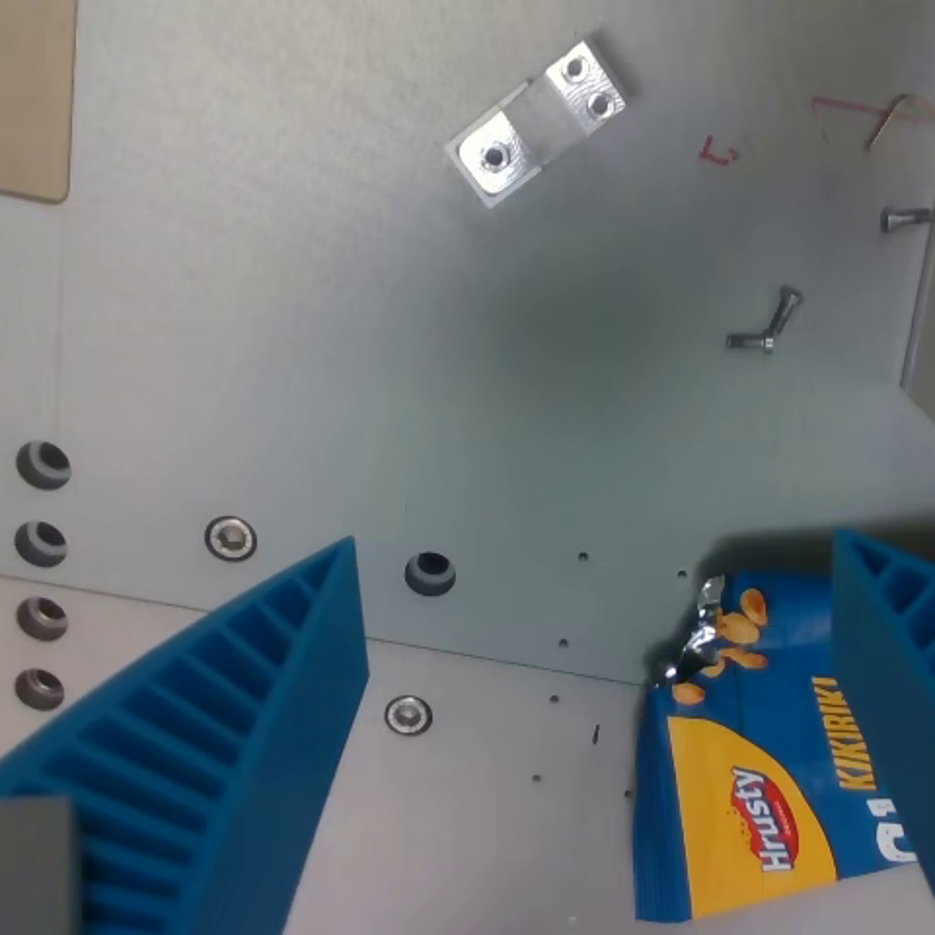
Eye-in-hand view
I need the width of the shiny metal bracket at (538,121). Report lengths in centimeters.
Just about 2.1 centimeters.
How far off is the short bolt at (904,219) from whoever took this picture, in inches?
Close to 14.8 inches.
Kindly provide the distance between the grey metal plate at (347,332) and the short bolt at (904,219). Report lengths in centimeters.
That's roughly 18.4 centimeters.
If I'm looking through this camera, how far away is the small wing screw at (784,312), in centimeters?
Maybe 38.6 centimeters.
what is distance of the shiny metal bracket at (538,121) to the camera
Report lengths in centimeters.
Maybe 34.5 centimeters.
